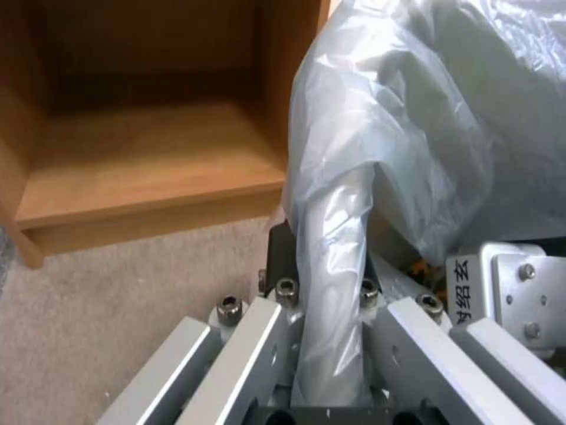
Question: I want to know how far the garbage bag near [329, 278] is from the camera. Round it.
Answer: 10 cm

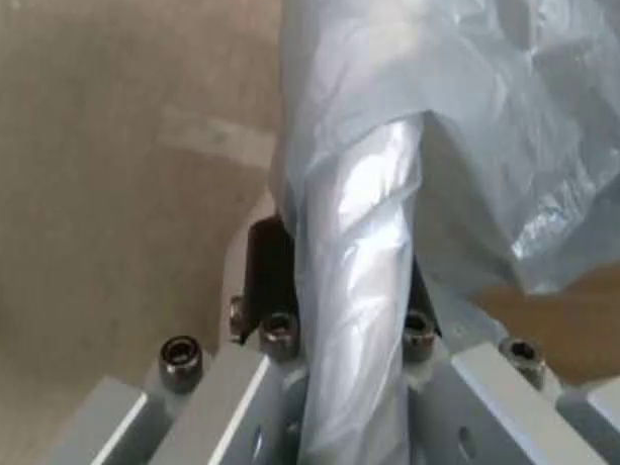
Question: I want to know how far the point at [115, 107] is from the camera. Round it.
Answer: 34 cm

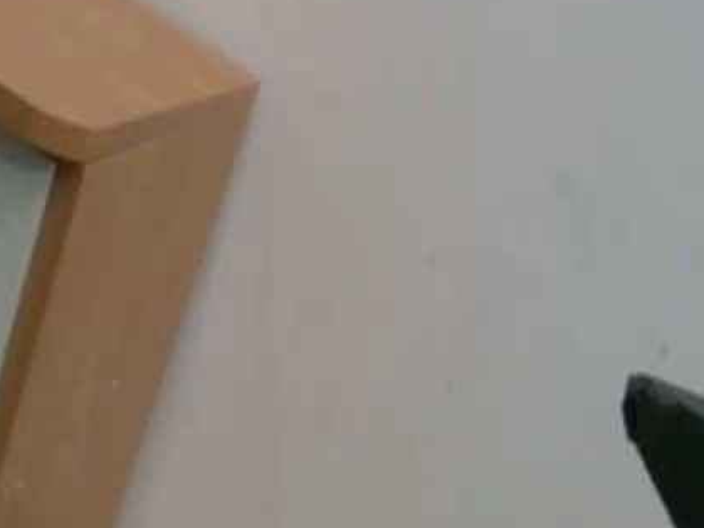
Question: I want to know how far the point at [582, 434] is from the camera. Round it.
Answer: 69 cm

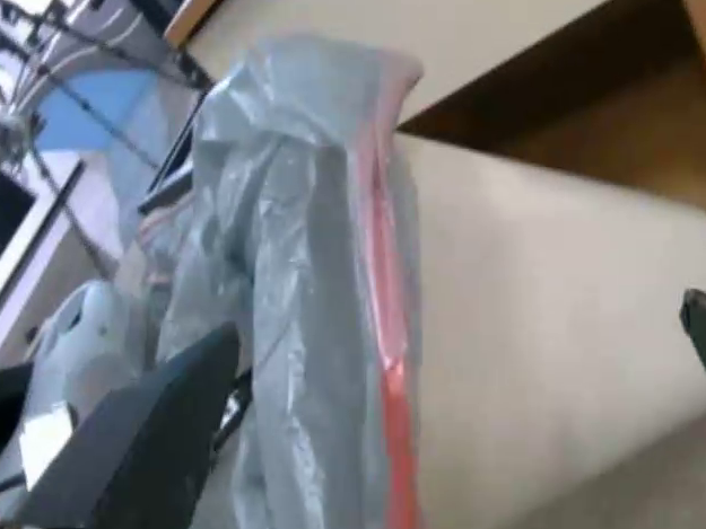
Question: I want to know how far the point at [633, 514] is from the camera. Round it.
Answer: 46 cm

